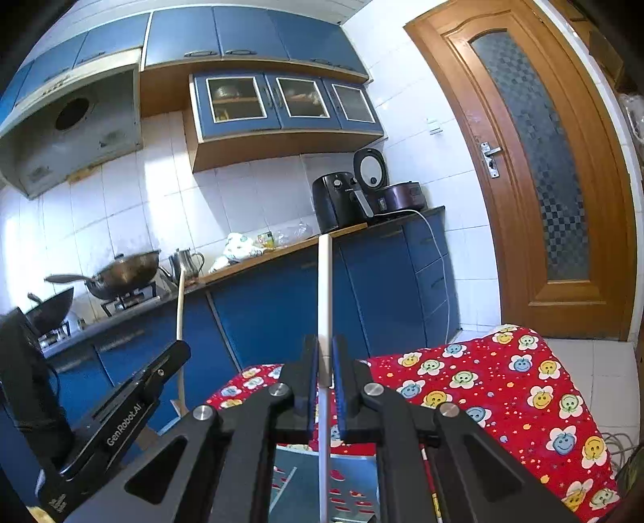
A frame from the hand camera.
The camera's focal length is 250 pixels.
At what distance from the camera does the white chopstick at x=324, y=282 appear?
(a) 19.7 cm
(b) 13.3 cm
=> b
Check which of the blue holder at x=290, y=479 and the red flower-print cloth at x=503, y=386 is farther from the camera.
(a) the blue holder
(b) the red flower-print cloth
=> b
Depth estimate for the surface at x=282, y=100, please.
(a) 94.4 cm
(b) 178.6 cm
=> a
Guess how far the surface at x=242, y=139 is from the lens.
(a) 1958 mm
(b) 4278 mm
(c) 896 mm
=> c
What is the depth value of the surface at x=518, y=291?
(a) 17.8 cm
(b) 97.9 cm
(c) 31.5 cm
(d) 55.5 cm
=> b
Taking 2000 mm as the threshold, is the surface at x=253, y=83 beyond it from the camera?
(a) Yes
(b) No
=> b
